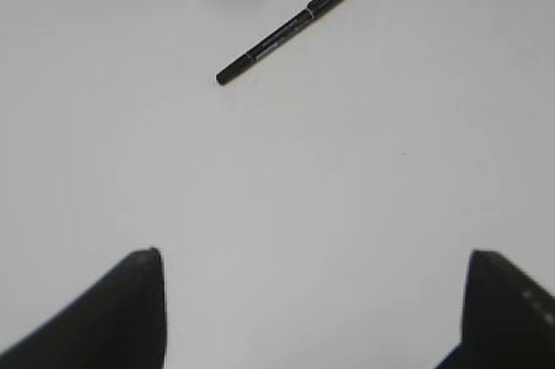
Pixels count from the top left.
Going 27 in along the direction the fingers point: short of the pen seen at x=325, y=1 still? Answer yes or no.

No.

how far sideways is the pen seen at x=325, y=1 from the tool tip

0.6 in to the right.

